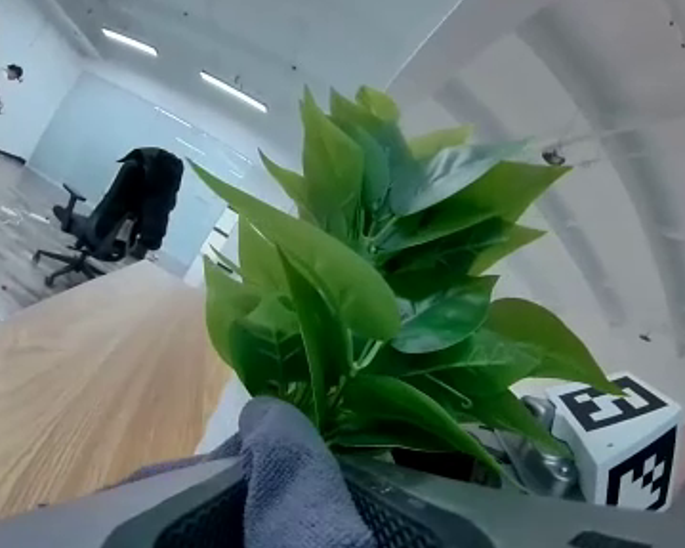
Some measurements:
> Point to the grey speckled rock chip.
no grey speckled rock chip visible
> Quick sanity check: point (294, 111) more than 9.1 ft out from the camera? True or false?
true
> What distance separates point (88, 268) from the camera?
~5.4 ft
